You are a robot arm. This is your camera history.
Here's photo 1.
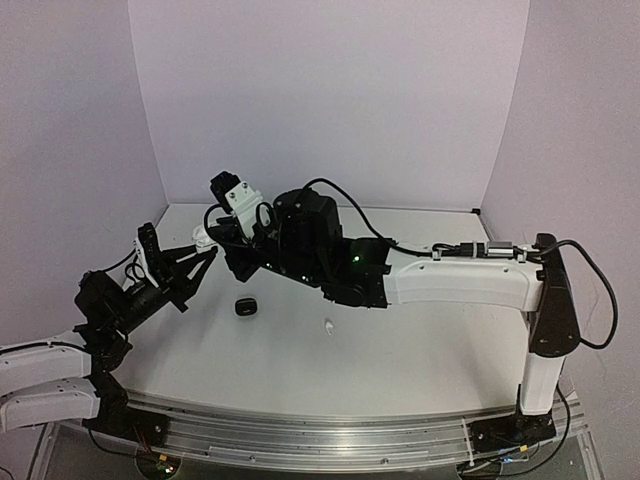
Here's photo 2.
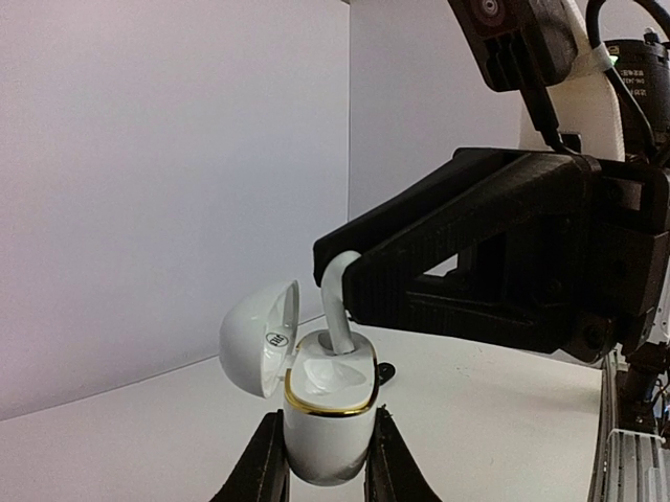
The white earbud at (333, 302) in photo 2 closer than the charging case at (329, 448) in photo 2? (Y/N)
N
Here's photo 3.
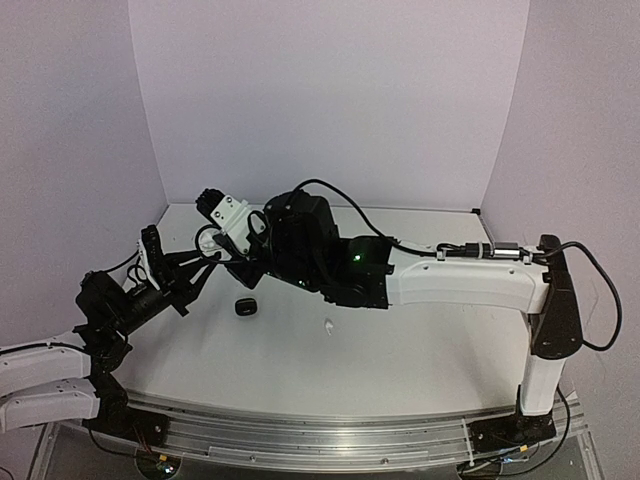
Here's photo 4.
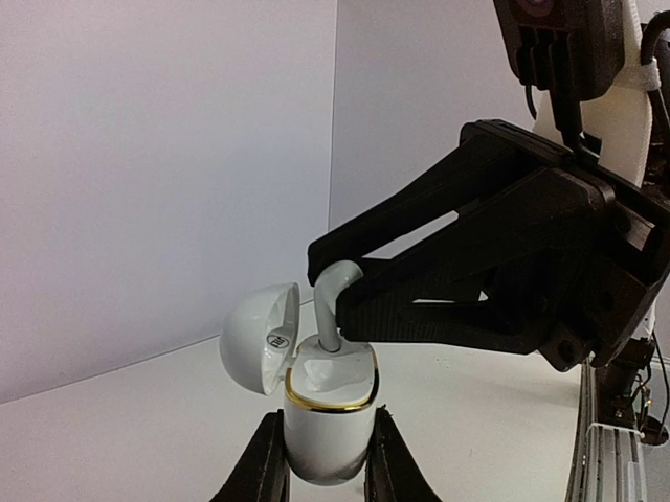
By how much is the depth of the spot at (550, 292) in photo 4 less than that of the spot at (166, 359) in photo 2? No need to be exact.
54 cm
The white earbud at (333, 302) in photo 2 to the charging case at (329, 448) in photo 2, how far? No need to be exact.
4 cm
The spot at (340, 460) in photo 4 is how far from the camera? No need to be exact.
7 cm
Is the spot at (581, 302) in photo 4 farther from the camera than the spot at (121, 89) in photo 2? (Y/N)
N
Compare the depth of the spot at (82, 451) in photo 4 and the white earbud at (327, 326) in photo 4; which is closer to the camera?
The white earbud at (327, 326) in photo 4
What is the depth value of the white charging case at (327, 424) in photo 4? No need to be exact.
7 cm
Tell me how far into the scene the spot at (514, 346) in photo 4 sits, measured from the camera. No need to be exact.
11 cm
